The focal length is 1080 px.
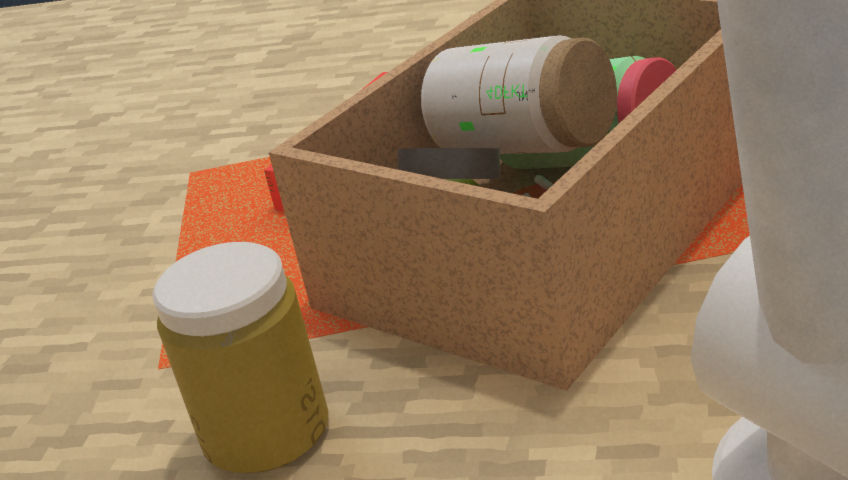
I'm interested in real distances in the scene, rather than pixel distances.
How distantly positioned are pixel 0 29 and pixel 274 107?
565mm

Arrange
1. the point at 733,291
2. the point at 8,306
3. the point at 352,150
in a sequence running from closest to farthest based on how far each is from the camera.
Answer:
1. the point at 733,291
2. the point at 352,150
3. the point at 8,306

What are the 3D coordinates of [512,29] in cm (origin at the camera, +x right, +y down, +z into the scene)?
(6.9, -16.5, 84.2)

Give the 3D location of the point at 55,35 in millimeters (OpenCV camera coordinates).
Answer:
(-458, -254, 1339)

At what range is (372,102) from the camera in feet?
2.38

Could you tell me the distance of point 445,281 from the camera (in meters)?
0.63

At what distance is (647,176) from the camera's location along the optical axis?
2.117 ft

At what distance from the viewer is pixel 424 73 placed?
76.3 centimetres

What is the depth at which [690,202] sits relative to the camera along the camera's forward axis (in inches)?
27.82

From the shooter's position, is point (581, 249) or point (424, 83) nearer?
point (581, 249)

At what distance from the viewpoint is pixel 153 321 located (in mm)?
751

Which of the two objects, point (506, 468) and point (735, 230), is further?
point (735, 230)

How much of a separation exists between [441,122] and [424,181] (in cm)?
13.9

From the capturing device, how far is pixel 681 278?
691 mm

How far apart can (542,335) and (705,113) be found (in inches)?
7.89

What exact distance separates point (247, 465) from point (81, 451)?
0.392 ft

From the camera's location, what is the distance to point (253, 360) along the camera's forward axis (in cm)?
55.8
